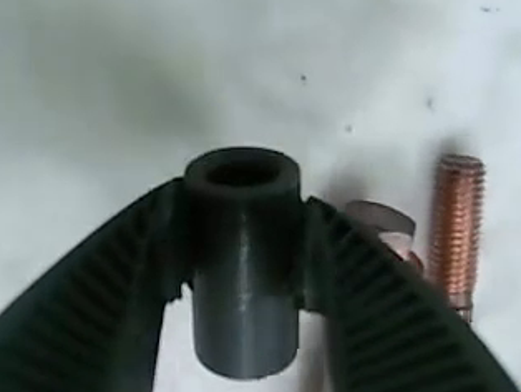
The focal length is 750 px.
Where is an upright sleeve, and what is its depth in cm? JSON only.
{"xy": [243, 303], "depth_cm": 12.9}
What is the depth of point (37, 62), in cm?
14.1
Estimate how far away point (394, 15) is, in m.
0.16
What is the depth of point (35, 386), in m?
0.09
